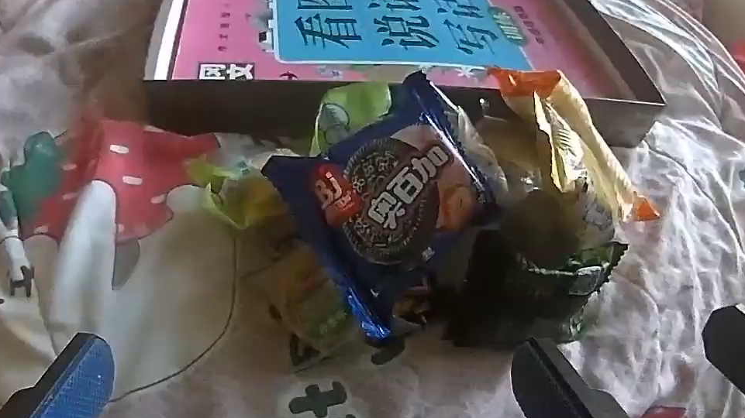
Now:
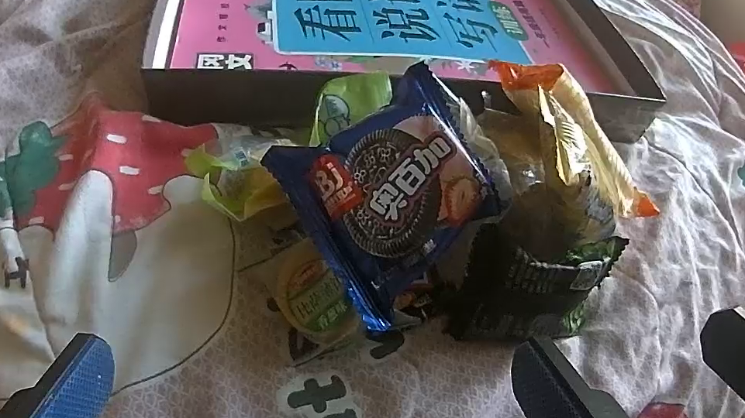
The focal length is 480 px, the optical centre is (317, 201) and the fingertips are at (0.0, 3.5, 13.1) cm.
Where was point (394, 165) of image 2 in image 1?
[392, 174]
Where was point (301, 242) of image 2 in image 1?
[302, 250]
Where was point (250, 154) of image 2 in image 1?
[251, 163]
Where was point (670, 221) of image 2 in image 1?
[670, 225]
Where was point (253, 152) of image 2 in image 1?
[254, 162]
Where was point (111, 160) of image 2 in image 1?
[114, 170]
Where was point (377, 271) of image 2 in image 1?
[375, 278]
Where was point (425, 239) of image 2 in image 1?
[424, 246]
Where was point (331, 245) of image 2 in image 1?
[330, 253]
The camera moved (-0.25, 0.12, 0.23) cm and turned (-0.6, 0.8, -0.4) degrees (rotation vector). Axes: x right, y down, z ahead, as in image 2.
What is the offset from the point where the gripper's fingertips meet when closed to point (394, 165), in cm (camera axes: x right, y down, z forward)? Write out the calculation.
In image 1: (392, 174)
Lens distortion: small
Corrected for the turn = (392, 174) rotated by (0.6, -0.8, 0.4) degrees = (385, 170)
Disparity in x = 385 - 394 = -9 px, too small to triangulate
Depth ~ 15.6 cm
Right of the camera = (x - centre x) * depth / focal length = (394 - 317) * 15.6 / 480 = 2.5 cm
Down from the camera = (y - centre y) * depth / focal length = (165 - 201) * 15.6 / 480 = -1.2 cm
Offset = (right, down, depth) - fingertips = (2.5, -1.2, 15.6) - (0.0, 3.5, 13.1) = (2.5, -4.7, 2.5) cm
Between the fingers? no
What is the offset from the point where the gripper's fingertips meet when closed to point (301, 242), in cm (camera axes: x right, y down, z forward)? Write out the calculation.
In image 1: (302, 250)
Lens distortion: small
Corrected for the turn = (302, 250) rotated by (0.6, -0.8, 0.4) degrees = (295, 245)
Disparity in x = 295 - 301 = -6 px, too small to triangulate
Depth ~ 17.5 cm
Right of the camera = (x - centre x) * depth / focal length = (301 - 317) * 17.5 / 480 = -0.6 cm
Down from the camera = (y - centre y) * depth / focal length = (242 - 201) * 17.5 / 480 = 1.5 cm
Offset = (right, down, depth) - fingertips = (-0.6, 1.5, 17.5) - (0.0, 3.5, 13.1) = (-0.6, -2.0, 4.4) cm
Between the fingers? no
